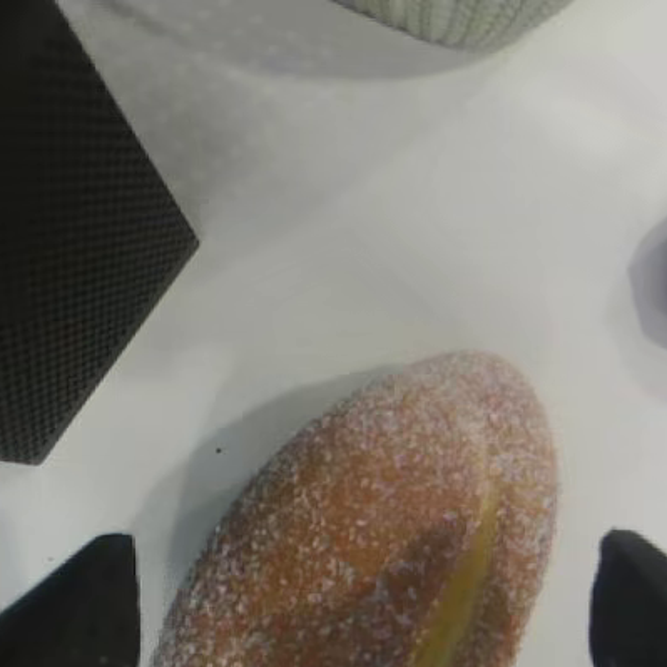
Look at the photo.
wrist cam: the bread at pixel 343,627 above or below the jaws' center line, how far
Measure in centimeters.
Answer:
1.8 down
How far is the bread at pixel 343,627 displaced sideways from the gripper fingers in centimeters?
Answer:
0.4 left
how far do the fingers have to go forward to get to the bread at pixel 343,627
Measure in centimeters. Just the number.
Answer:
1.5
